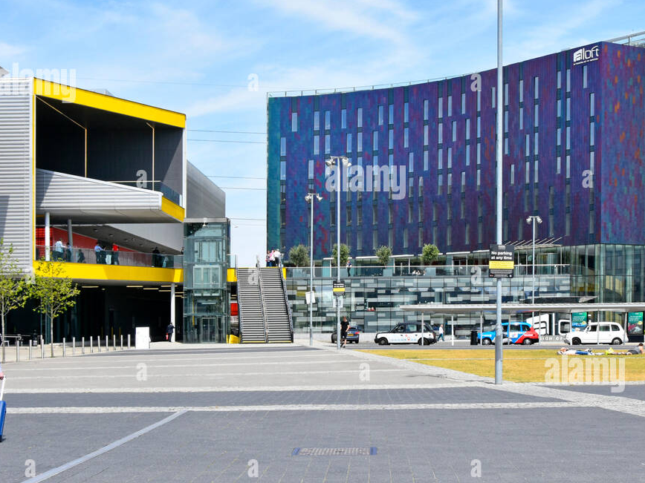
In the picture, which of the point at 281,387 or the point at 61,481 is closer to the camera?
the point at 61,481

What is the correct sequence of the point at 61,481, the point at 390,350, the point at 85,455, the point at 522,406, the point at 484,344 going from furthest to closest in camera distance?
1. the point at 484,344
2. the point at 390,350
3. the point at 522,406
4. the point at 85,455
5. the point at 61,481

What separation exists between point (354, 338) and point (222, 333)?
11.4 metres

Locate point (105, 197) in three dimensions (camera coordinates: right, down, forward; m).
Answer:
(-13.38, -2.72, 59.21)

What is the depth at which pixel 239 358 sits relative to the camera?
39.1 metres

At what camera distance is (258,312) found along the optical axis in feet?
208

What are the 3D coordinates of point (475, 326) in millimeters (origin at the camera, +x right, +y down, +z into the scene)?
(12934, 7141, 79543)

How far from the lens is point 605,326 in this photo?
65.2 meters

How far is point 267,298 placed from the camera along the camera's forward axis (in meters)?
65.1

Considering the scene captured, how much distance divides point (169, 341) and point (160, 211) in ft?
29.1

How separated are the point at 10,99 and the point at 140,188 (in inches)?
378

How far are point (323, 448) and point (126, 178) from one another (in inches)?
2406

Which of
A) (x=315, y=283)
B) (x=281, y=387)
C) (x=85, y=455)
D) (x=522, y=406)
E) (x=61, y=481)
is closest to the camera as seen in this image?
(x=61, y=481)

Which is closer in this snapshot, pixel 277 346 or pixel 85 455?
pixel 85 455

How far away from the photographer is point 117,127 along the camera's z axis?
70173 mm

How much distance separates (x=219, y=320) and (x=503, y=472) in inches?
2086

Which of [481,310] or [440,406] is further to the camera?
[481,310]

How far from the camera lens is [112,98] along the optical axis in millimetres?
62415

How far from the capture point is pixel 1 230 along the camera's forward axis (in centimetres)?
5575

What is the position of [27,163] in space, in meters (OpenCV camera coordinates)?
(-17.23, -4.58, 56.20)

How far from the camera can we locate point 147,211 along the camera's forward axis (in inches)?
2432

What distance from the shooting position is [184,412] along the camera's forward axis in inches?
657

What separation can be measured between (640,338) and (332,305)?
26231 mm
